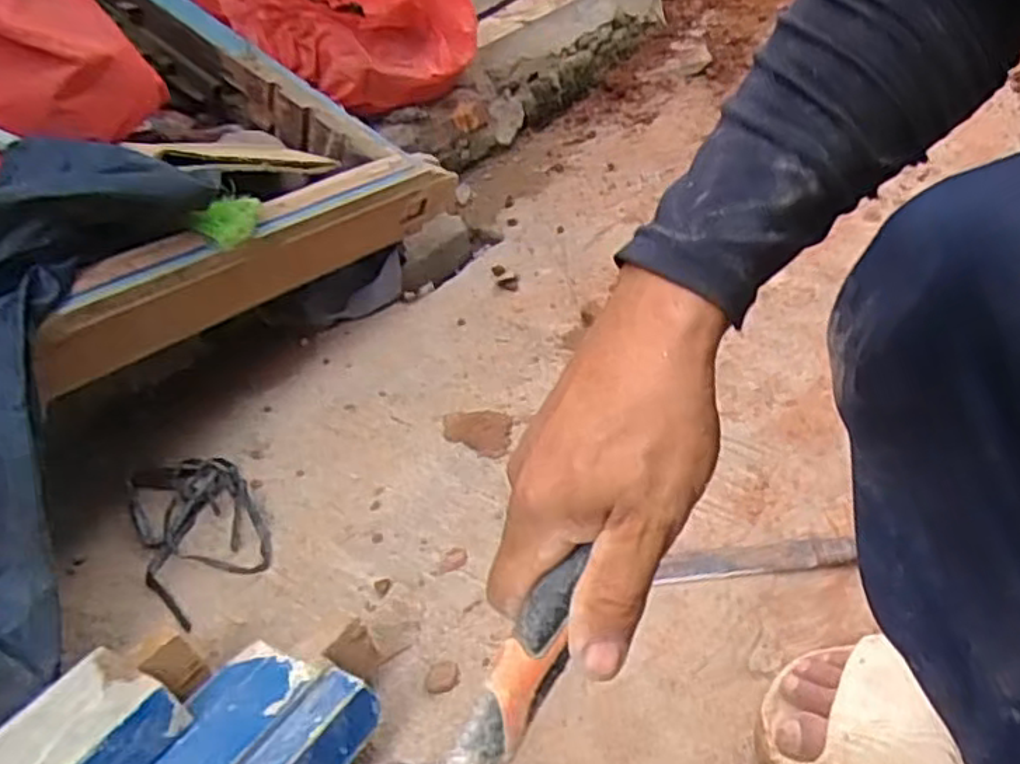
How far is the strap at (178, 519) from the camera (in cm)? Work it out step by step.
Edge pixels: (150, 466), (189, 632)
True span: about 18.0 cm
Span in pixels = sqrt((189 - 150)^2 + (632 - 466)^2) = 171 px
Focal length: about 800 px
Depth = focal length * true span / span in pixels = 800 * 18.0 / 171 = 84.2 cm
